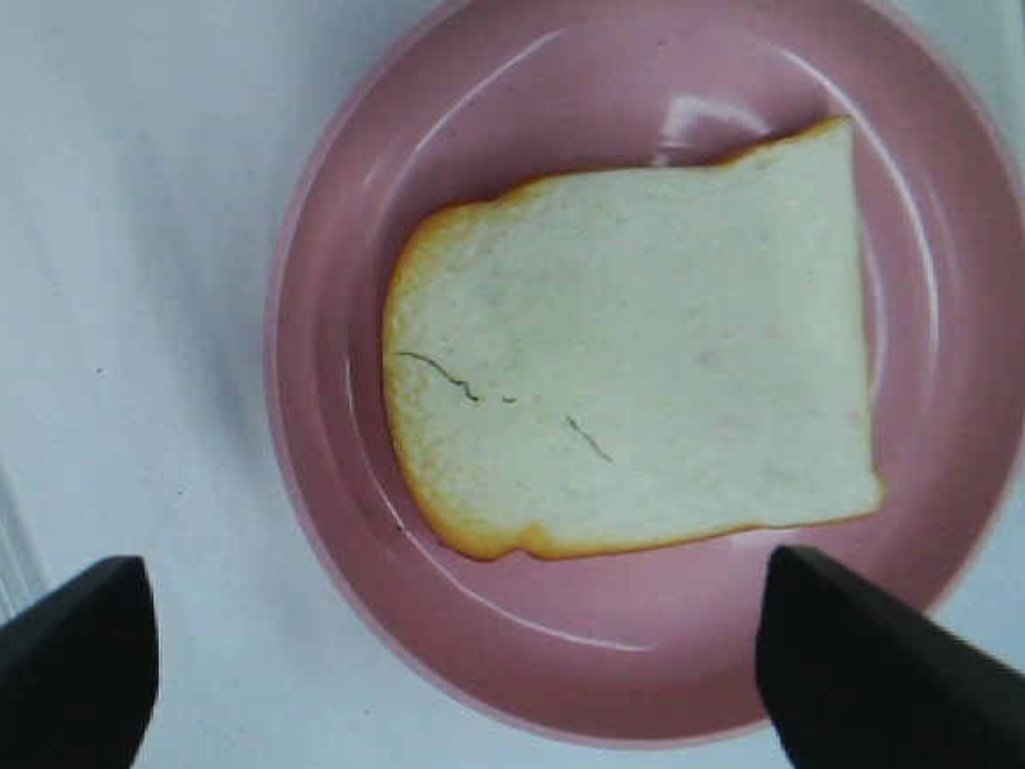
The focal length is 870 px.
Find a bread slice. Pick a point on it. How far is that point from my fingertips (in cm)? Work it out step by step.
Where the fingertips would meet: pixel (456, 613), depth ≈ 12.1 cm
Bread slice: pixel (627, 357), depth ≈ 22.8 cm
Ahead = object depth - fingertip depth = 22.8 - 12.1 = 10.7 cm
Right of the fingertips ≈ 4.5 cm
Down from the fingertips ≈ -3.9 cm
Distance = √(ahead² + right² + down²) = √(10.7² + 4.5² + (-3.9)²) = 12.2 cm
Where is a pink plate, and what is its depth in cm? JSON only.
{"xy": [627, 651], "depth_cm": 25.8}
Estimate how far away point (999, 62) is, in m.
0.262
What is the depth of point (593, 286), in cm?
22.4
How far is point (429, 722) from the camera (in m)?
0.262
